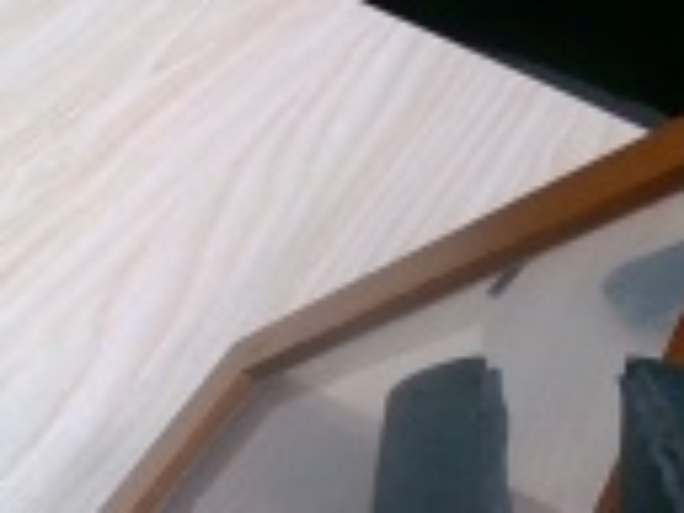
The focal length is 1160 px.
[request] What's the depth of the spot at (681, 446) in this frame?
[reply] Approximately 3.5 in
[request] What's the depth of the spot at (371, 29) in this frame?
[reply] Approximately 22.0 in
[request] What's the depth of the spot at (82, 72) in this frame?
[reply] Approximately 19.6 in
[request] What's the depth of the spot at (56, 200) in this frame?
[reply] Approximately 17.4 in
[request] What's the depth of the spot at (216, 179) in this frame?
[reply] Approximately 18.3 in
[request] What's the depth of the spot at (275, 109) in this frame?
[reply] Approximately 19.8 in
